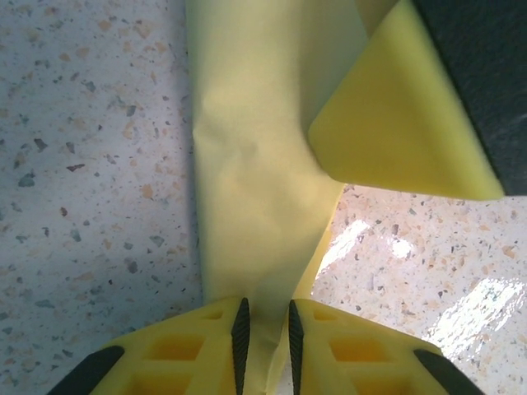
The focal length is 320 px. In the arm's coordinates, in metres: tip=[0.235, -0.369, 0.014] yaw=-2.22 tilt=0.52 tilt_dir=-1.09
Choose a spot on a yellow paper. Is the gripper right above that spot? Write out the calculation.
Yellow paper: pixel (269, 59)
Where the gripper would land: (265, 311)
Error right in the picture ≈ 0.001 m
Error up in the picture ≈ 0.075 m
Picture right, in the arm's axes = (cos(yaw), sin(yaw)) = (cos(-2.22), sin(-2.22)) = (-0.605, -0.797)
Picture up, in the arm's axes = (-sin(yaw), cos(yaw)) = (0.797, -0.605)
Move = error right * picture right + error up * picture up = 0.001 * (-0.605, -0.797) + 0.075 * (0.797, -0.605) = (0.059, -0.046) m
New position = tip + move = (0.235, -0.369) + (0.059, -0.046) = (0.294, -0.415) m
Length of the move = sqrt(0.059^2 + (-0.046)^2) = 0.075 m
Lined up (within 0.02 m)? 0.075 >= 0.02, so no
